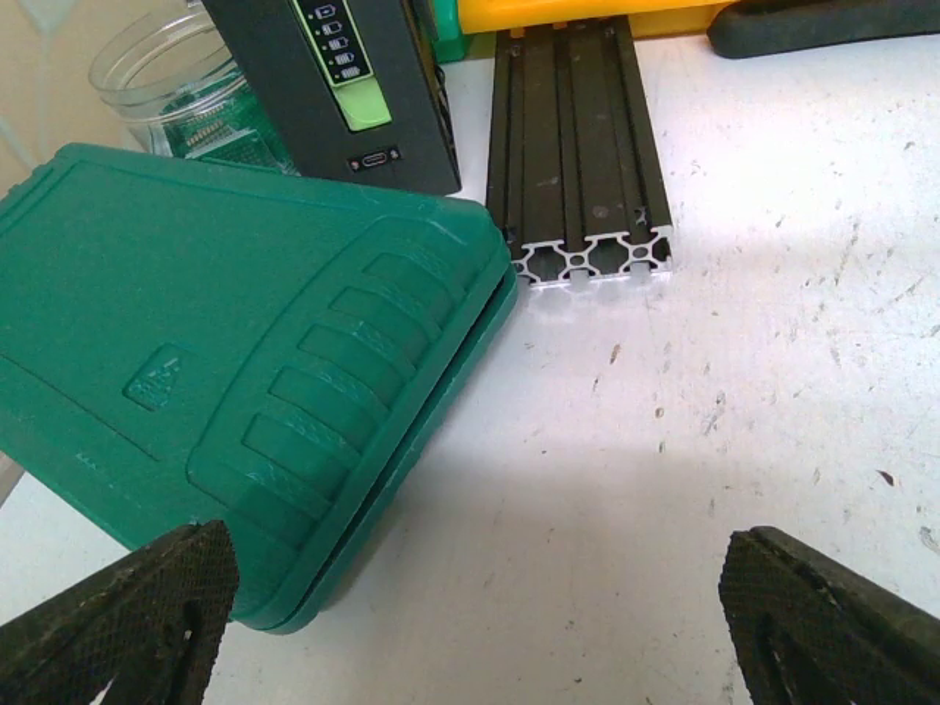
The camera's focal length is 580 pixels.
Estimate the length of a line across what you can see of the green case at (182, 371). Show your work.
Physical span ≈ 11.4 cm
Edges: (90, 518), (305, 178)
Apparent span = √((305 − 90)² + (518 − 178)²) = 402 px
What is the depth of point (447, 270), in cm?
15.4
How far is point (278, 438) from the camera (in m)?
0.131
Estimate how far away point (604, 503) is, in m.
0.147
